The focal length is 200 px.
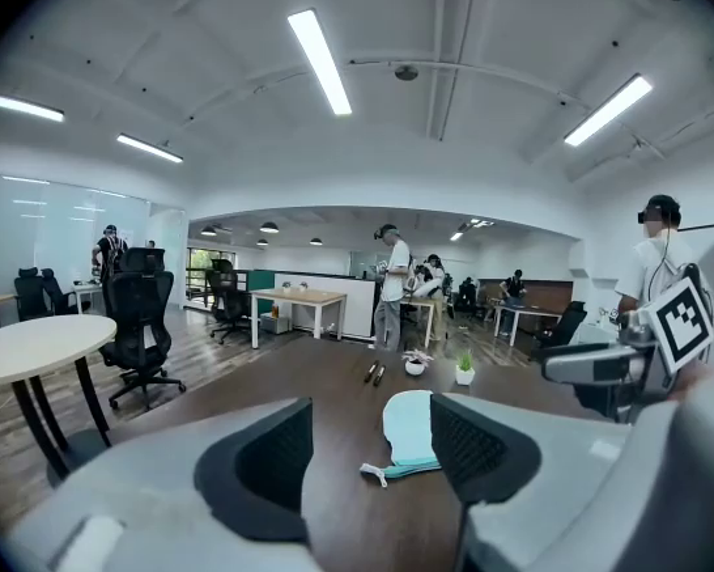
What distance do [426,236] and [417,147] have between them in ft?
8.996

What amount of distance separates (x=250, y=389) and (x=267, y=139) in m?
4.256

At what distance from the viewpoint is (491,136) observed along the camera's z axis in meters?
2.227

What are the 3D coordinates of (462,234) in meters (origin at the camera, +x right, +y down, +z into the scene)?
(2.818, -1.413, 4.856)

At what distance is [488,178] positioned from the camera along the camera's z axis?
2.418 m

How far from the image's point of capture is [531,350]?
2.559 meters

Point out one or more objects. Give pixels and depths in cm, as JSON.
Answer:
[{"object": "pouch", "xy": [409, 429], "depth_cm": 32.3}]

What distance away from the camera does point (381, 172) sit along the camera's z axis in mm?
2790

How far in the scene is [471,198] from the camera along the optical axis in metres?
2.503

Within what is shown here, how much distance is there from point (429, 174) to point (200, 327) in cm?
438.0

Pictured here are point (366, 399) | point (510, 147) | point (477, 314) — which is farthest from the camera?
point (477, 314)

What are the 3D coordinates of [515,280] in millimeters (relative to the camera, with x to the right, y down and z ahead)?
(3369, -156, 3483)

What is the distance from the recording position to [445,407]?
0.235 feet

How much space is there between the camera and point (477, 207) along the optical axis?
2486 millimetres

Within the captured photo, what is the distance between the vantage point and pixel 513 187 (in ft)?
7.625

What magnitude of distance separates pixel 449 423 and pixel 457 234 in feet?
18.561

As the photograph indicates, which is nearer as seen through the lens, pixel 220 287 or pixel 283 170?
pixel 220 287
